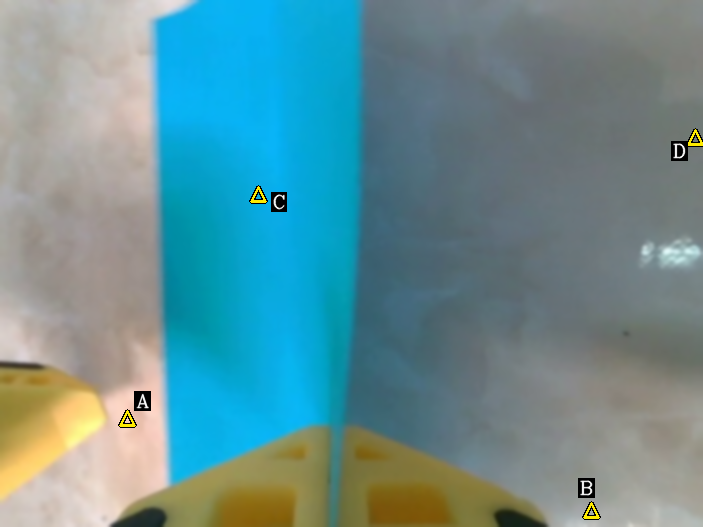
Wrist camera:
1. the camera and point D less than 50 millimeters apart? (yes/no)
No
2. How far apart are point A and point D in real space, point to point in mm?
Looks like 234 millimeters.
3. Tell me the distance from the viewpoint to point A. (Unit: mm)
Maybe 234 millimeters.
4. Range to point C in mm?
It's 171 millimeters away.
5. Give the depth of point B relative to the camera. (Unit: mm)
The camera is 124 millimeters from point B.
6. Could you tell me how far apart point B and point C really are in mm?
Somewhere around 127 millimeters.
